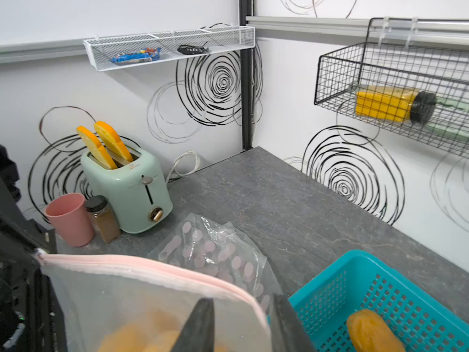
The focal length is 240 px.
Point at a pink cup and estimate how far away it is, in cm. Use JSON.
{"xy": [65, 211], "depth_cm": 55.7}
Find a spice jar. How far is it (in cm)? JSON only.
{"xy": [100, 211], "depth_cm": 53.9}
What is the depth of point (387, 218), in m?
0.619
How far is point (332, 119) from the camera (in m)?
0.677
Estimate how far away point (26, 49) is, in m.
0.490
